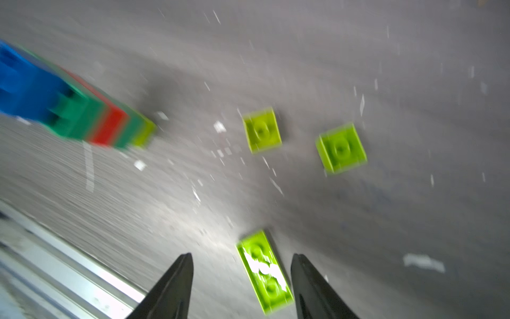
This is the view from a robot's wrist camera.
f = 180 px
Prompt: Which side edge of the image, right or left, would the small lime-green square plastic brick @ (340,150) reach if pushed sideways along the longest route out?
[A] left
[B] right
Response: A

Prompt: To put the small lime-green square plastic brick @ (340,150) dead centre, is aiming the camera a bit more to the left the correct fix?
[A] yes
[B] no
Response: B

